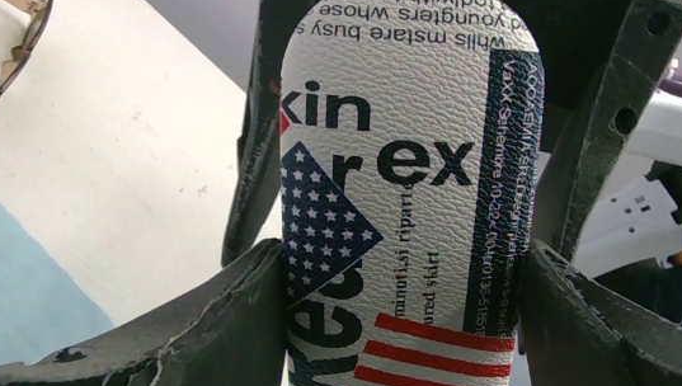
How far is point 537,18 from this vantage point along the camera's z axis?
0.189m

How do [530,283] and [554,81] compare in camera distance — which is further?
[554,81]

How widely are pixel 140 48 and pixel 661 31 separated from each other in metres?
0.569

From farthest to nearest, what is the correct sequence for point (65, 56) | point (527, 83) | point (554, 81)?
1. point (65, 56)
2. point (554, 81)
3. point (527, 83)

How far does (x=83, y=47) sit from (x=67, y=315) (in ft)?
0.944

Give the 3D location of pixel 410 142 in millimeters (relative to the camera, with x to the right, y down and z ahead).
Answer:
(15, -10, 112)

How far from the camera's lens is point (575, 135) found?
0.179 m

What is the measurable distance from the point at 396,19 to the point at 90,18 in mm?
579

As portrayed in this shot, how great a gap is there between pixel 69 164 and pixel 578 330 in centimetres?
46.5

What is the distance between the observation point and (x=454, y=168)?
112 mm

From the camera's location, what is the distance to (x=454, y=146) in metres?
0.111

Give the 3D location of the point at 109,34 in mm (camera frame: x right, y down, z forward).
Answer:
(-239, -166, 607)

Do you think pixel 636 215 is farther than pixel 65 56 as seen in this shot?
No

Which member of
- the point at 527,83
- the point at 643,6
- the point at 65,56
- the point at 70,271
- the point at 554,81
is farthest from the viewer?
the point at 65,56

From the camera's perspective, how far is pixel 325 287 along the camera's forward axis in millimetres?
123

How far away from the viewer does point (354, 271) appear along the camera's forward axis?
0.394ft

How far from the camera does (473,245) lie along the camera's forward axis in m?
0.117

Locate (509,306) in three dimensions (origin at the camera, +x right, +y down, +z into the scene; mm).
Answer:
(39, 26, 124)

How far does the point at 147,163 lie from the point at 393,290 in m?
0.461

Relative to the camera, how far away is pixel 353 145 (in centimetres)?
11.5

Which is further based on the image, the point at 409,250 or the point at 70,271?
the point at 70,271

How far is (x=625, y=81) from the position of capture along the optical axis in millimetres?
173

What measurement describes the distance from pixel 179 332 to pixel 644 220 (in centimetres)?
45.4
